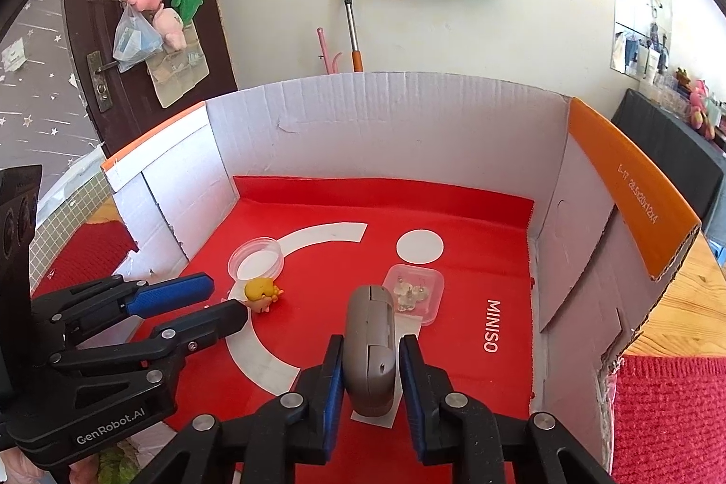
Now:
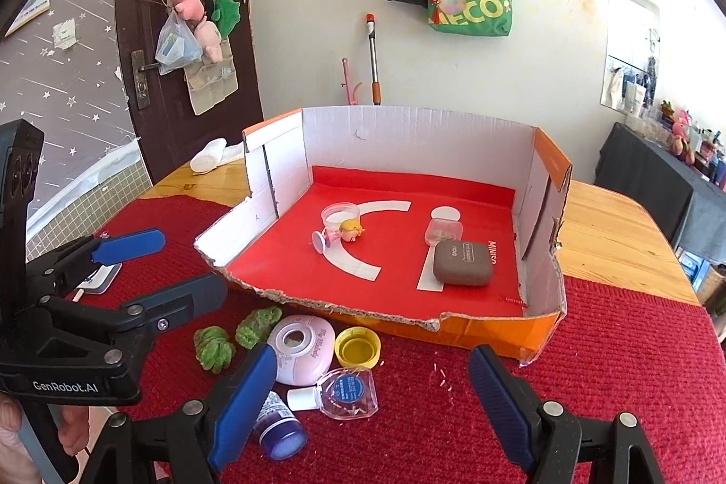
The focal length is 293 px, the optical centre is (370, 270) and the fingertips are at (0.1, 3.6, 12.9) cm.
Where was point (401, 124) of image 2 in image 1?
[342, 102]
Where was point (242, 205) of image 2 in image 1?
[125, 265]
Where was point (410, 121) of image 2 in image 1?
[355, 96]
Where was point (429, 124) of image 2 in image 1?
[386, 97]
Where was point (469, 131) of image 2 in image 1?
[456, 104]
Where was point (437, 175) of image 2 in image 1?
[409, 178]
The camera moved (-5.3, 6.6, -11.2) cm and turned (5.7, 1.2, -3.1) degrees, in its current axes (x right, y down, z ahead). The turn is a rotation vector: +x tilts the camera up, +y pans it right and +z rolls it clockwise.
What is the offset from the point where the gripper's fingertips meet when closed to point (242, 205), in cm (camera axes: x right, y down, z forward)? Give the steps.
Match in image 1: (125, 265)
Lens distortion: too large to triangulate
Estimated depth: about 26.3 cm
Right of the camera: about -12.5 cm
Down from the camera: about -6.4 cm
From the fingertips = (right, down, depth) - fingertips = (-12.5, -6.4, 26.3) - (0.1, 3.6, 12.9) = (-12.6, -10.0, 13.4) cm
Between the fingers? no
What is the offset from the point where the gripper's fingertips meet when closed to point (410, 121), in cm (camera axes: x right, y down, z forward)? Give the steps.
Match in image 1: (355, 96)
Lens distortion: too large to triangulate
Estimated depth: about 29.4 cm
Right of the camera: about 4.4 cm
Down from the camera: about -16.5 cm
From the fingertips = (right, down, depth) - fingertips = (4.4, -16.5, 29.4) - (0.1, 3.6, 12.9) = (4.3, -20.1, 16.5) cm
Between the fingers? no
